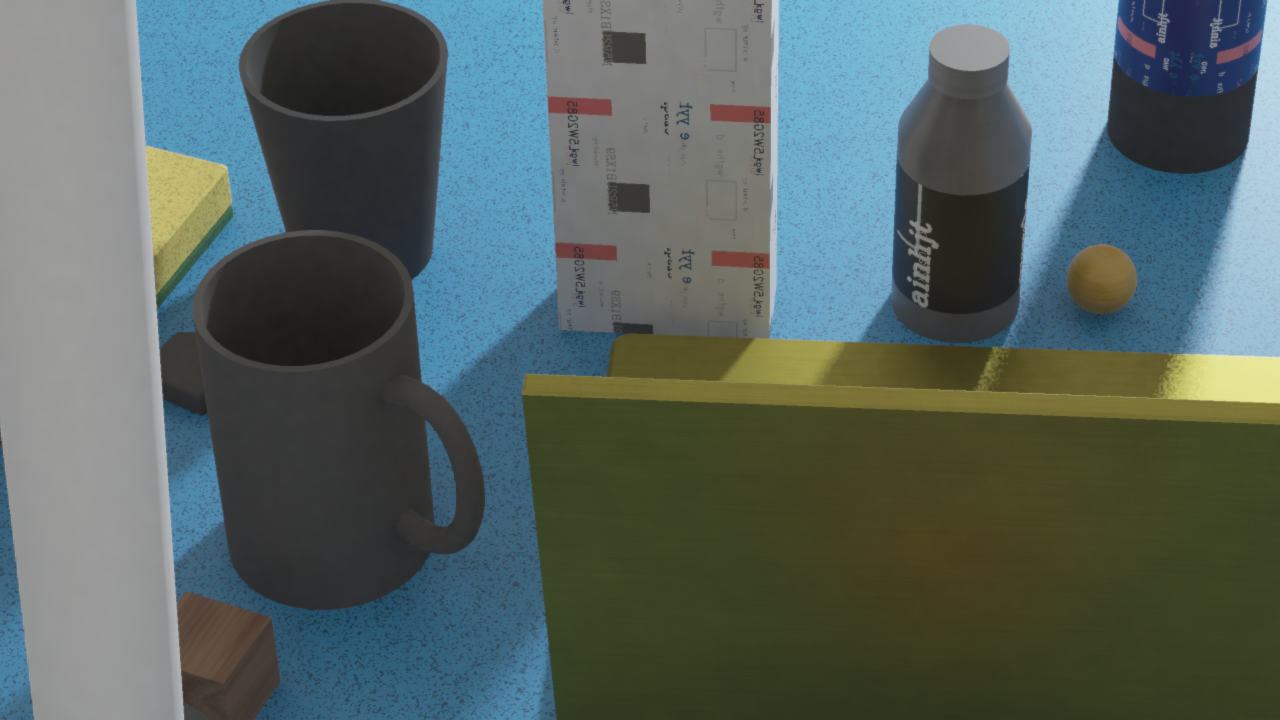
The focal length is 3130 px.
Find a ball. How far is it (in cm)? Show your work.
Position in the image: (1101, 279)
Endpoints: (1066, 279), (1136, 279)
Apparent size = 1136 − 1066 = 70 px
Actual size ≈ 2.7 cm
Distance = focal length × actual size ÷ apparent size = 3130 × 2.7 ÷ 70 = 120.7 cm
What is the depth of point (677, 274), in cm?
121.2
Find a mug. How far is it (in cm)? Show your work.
Position in the image: (327, 427)
Endpoints: (312, 230), (369, 601)
Apparent size = √((369 − 312)² + (601 − 230)²) = 375 px
Actual size ≈ 13.5 cm
Distance = focal length × actual size ÷ apparent size = 3130 × 13.5 ÷ 375 = 112.7 cm
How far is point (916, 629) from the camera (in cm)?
100.1
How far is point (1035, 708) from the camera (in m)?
1.032
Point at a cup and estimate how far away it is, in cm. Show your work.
Position in the image: (358, 153)
Endpoints: (256, 129), (440, 143)
Apparent size = √((440 − 256)² + (143 − 129)²) = 185 px
Actual size ≈ 7.2 cm
Distance = focal length × actual size ÷ apparent size = 3130 × 7.2 ÷ 185 = 121.8 cm
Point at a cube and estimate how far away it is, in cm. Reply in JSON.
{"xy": [225, 658], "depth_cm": 106.1}
